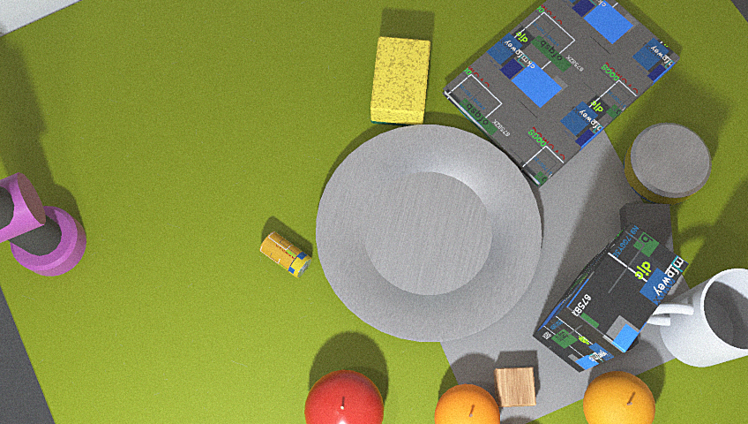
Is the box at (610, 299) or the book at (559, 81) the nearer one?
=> box
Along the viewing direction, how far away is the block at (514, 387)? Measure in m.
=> 0.791
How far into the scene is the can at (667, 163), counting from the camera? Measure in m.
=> 0.846
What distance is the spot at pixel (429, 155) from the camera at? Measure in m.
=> 0.879
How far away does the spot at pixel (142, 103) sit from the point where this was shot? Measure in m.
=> 0.914
